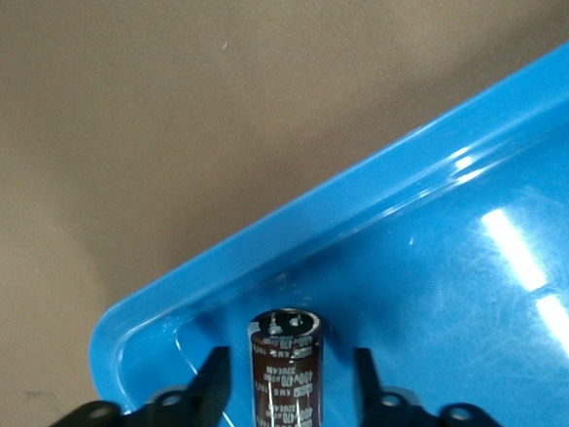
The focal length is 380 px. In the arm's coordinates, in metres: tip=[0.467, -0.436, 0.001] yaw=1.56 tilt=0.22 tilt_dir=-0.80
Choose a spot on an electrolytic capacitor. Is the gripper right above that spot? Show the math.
Electrolytic capacitor: at (285, 375)
Where the gripper would land: (290, 380)
Gap right in the image ≈ 0.004 m
Gap up in the image ≈ 0.019 m
Image right, in the arm's axes = (cos(yaw), sin(yaw)) = (cos(1.56), sin(1.56)) = (0.011, 1.000)
Image up, in the arm's axes = (-sin(yaw), cos(yaw)) = (-1.000, 0.011)
Move = gap right * image right + gap up * image up = 0.004 * (0.011, 1.000) + 0.019 * (-1.000, 0.011) = (-0.019, 0.004) m
New position = tip + move = (0.467, -0.436) + (-0.019, 0.004) = (0.448, -0.432) m
Length of the move = sqrt((-0.019)^2 + 0.004^2) = 0.019 m
Lined up (within 0.02 m)? 0.019 < 0.02, so yes
